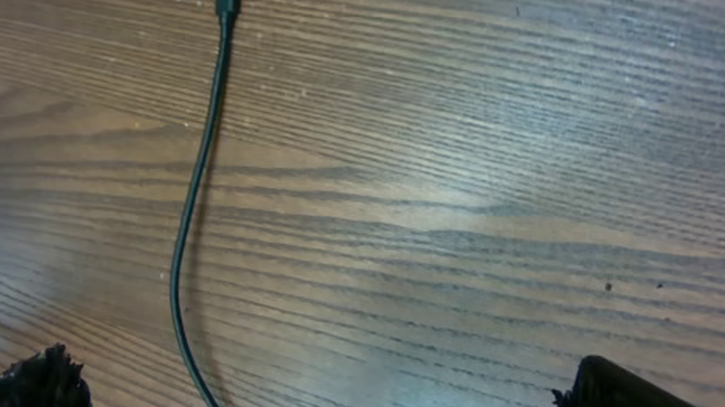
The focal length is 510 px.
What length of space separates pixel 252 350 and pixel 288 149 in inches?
4.10

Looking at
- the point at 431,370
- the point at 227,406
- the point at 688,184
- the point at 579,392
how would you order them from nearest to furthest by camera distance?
the point at 579,392 < the point at 688,184 < the point at 431,370 < the point at 227,406

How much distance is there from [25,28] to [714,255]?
37.7 centimetres

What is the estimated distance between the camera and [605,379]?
8.8 centimetres

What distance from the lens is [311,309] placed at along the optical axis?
0.247 metres

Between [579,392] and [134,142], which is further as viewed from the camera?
[134,142]

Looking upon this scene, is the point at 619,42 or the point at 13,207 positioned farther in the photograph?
the point at 13,207

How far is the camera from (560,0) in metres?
0.213

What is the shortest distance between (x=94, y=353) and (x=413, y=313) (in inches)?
7.55

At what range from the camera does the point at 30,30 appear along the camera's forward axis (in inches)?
11.57

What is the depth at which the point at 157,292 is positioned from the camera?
272mm

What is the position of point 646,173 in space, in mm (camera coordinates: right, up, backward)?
(112, 12, -206)

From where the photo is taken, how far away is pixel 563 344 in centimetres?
21.6

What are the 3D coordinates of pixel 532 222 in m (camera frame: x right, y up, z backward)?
(0.071, -0.008, -0.218)

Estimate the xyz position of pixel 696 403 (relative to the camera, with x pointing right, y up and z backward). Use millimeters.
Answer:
(129, -77, -204)

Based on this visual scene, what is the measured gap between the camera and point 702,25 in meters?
0.199

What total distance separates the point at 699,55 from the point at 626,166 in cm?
4.9

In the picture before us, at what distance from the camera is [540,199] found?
0.712ft

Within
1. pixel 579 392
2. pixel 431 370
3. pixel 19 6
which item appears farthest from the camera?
pixel 19 6

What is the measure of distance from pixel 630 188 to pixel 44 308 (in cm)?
32.3

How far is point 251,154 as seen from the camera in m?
0.254

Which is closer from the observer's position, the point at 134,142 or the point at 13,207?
the point at 134,142

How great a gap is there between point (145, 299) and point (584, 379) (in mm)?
243
